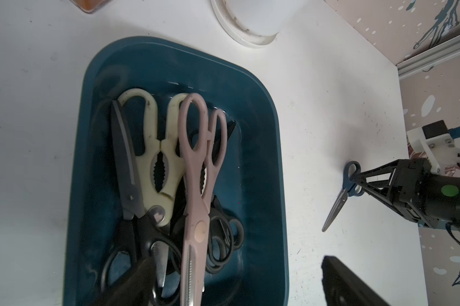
To grab the storage box located at (274,158), do I steer left or right?
[a] left
[b] right
Answer:
[b] right
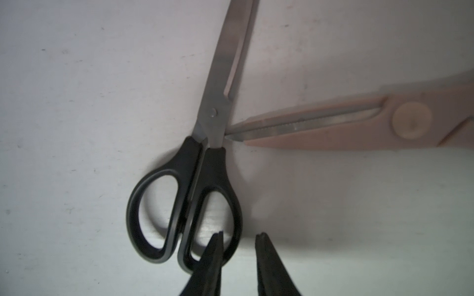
To grab the black-handled scissors located at (200,179), do I steer left or right?
[a] left
[b] right
Answer:
[a] left
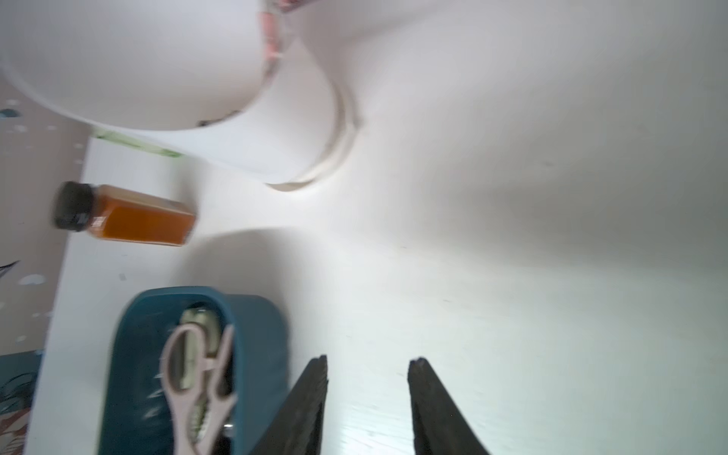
To grab the orange bottle, do I steer left or right?
[a] left
[b] right
Answer:
[a] left
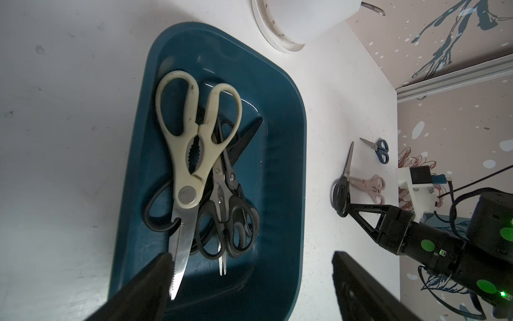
To grab the cream shears located at (191,155), do I steer left or right?
[a] right
[b] left
Answer:
[b] left
